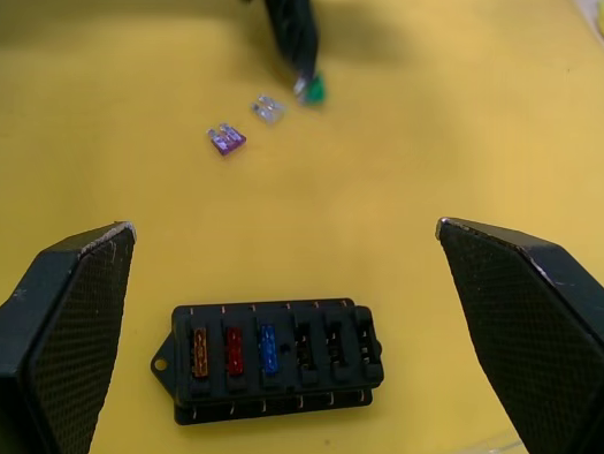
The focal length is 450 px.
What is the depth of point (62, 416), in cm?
6.5
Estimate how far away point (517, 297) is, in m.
0.076
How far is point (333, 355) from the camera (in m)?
0.195
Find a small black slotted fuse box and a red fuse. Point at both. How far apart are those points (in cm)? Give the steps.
Small black slotted fuse box: at (245, 360), depth: about 18.6 cm
Red fuse: at (232, 333), depth: about 18.9 cm
Offset across the image: about 1.1 cm
Depth offset = 18.9 - 18.6 = 0.3 cm
Straight-line distance = sqrt(offset across the image^2 + depth offset^2) = sqrt(1.1^2 + 0.3^2) = 1.1 cm
